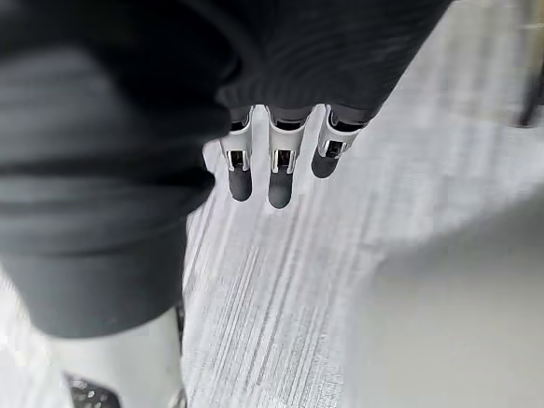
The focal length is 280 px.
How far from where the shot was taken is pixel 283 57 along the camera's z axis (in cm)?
6.2

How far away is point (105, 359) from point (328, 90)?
0.278 feet

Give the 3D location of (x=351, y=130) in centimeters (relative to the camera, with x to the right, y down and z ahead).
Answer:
(3.9, -3.7, 14.4)

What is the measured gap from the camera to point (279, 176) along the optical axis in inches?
6.66

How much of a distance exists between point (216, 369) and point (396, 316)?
1.567 ft

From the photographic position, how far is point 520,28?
55.6 centimetres

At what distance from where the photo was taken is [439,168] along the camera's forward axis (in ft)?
1.865

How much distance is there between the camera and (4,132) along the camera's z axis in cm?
4.5

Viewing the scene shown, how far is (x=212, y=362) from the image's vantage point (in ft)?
2.395

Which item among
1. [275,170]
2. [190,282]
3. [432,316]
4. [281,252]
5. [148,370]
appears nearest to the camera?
[148,370]

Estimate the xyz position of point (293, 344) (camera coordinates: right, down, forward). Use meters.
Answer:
(0.048, 0.316, 0.628)

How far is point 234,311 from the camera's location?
73.0 centimetres

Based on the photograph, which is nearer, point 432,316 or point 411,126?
point 432,316

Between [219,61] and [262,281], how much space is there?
69.0cm

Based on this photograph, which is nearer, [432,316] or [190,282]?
[432,316]

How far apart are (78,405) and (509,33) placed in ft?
2.644

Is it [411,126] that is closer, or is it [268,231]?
[411,126]

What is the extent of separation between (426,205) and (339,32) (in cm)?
58.0

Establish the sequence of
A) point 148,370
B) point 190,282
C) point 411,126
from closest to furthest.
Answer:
point 148,370
point 411,126
point 190,282

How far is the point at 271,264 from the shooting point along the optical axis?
705 mm

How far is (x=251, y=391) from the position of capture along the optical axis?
0.654 m

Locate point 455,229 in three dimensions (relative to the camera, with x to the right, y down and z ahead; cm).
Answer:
(33.5, 4.7, 52.7)

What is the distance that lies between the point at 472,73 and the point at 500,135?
0.143m
